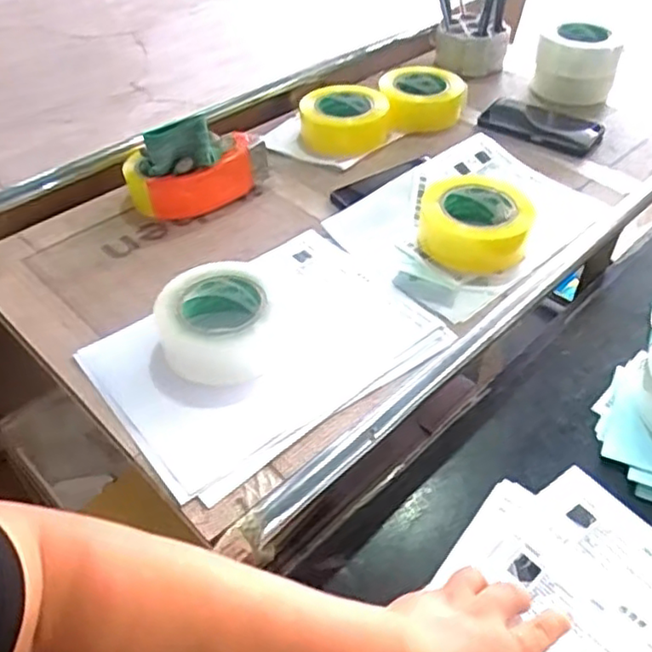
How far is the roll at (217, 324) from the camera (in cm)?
61.5
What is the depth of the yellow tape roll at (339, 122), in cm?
90.5
